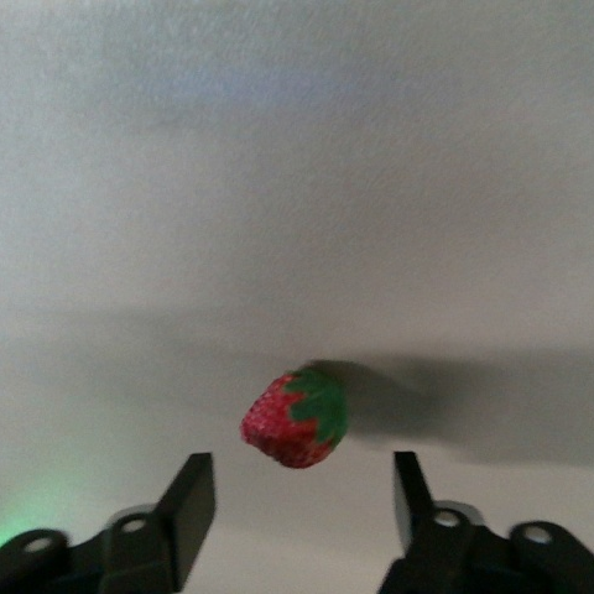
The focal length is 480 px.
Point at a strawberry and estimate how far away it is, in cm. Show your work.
Position in the image: (297, 421)
Edges: (273, 457), (327, 375)
Size in pixels = sqrt((327 - 273)^2 + (457 - 375)^2) = 98 px
Actual size: about 3.2 cm
Distance = focal length * actual size / size in pixels = 480 * 3.2 / 98 = 15.7 cm
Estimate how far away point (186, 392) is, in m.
0.203
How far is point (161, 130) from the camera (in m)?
0.140
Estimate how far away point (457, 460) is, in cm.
17.6
